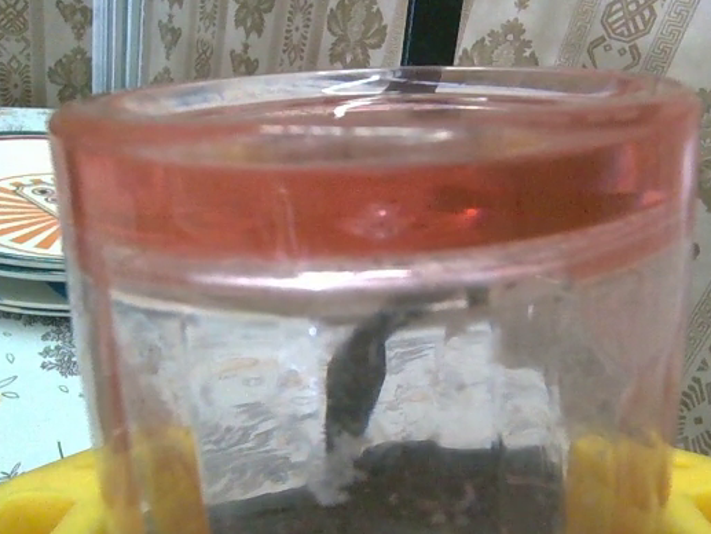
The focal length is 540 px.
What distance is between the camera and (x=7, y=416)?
0.745 feet

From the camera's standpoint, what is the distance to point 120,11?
0.653 metres

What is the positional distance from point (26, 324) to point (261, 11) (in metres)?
0.366

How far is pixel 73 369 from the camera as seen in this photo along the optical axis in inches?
10.29

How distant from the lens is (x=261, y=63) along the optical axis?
1.731 ft

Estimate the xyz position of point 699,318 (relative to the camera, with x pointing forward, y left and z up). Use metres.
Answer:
(0.305, -0.203, -0.030)

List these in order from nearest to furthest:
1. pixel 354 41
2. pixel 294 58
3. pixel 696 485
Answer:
pixel 696 485 < pixel 354 41 < pixel 294 58

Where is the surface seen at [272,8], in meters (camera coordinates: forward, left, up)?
(0.506, 0.076, 0.238)

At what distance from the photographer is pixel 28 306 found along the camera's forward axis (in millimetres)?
265

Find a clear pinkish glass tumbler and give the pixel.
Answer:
[376,343]

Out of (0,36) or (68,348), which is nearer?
(68,348)

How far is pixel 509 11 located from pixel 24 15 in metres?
0.543

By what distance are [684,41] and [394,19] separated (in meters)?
0.209

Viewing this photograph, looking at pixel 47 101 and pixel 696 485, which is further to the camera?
pixel 47 101

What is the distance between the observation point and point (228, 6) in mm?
547

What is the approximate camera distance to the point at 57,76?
65.9 cm

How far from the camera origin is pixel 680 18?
0.292 meters

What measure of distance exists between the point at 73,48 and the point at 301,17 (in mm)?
340
